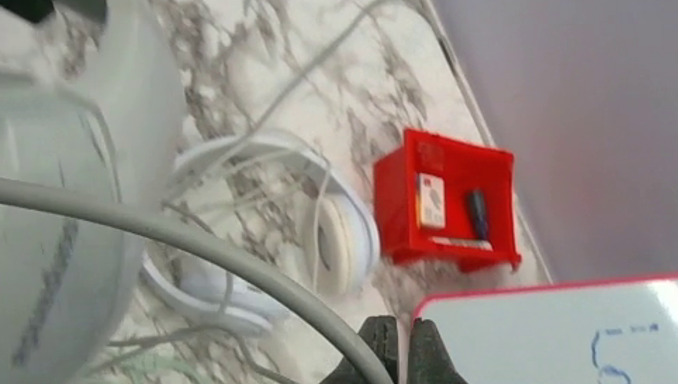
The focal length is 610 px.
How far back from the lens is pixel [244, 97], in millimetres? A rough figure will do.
Roughly 609 mm.
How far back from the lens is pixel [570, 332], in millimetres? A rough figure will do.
Roughly 540 mm.
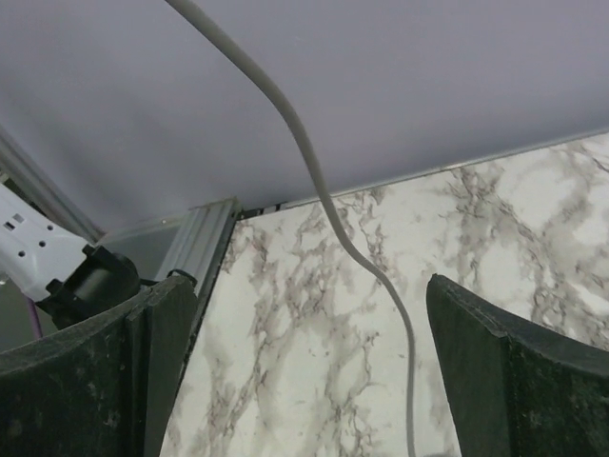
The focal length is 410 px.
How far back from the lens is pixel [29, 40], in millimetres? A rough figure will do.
Roughly 568 mm.
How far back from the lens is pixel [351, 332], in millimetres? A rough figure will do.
Roughly 420 mm.
